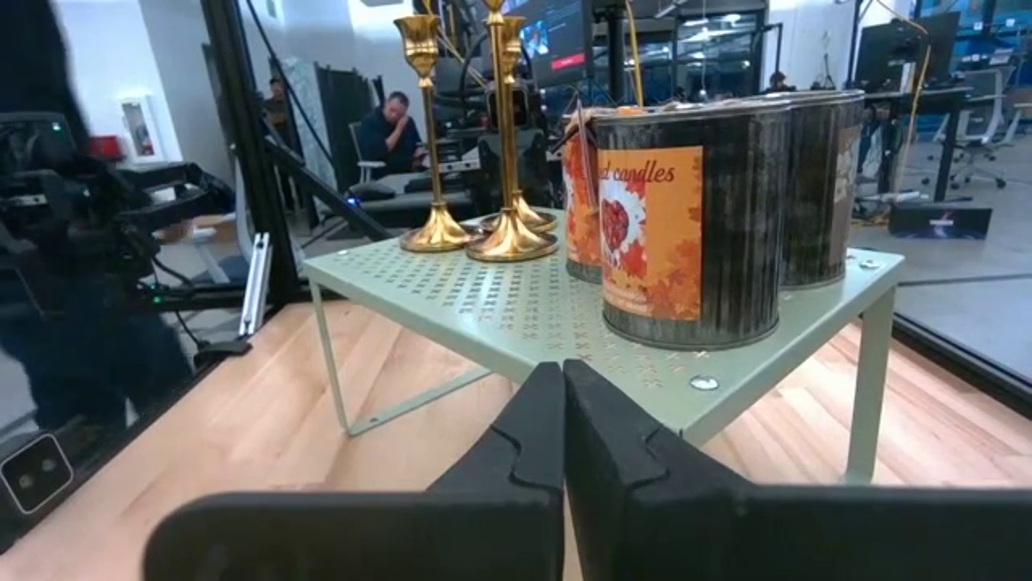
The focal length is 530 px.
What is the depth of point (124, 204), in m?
0.773
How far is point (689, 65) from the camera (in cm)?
322.0
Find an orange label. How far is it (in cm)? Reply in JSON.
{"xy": [650, 178], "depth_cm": 17.1}
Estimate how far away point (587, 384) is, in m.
0.092
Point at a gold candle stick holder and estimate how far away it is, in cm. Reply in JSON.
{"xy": [442, 236], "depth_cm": 39.2}
